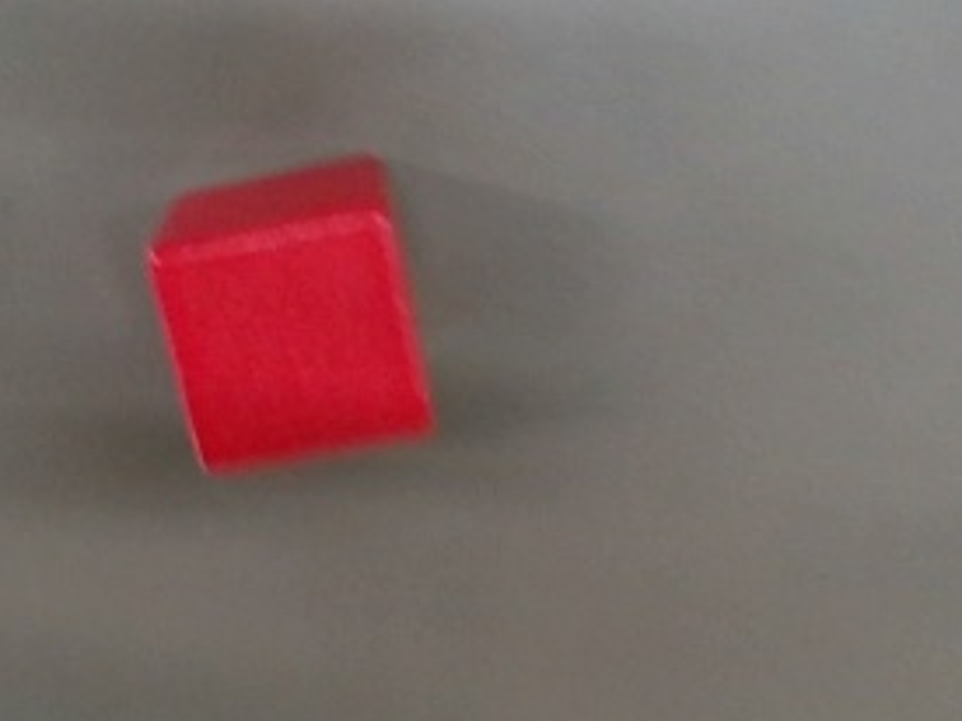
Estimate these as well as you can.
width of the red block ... 0.05 m
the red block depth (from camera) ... 0.27 m
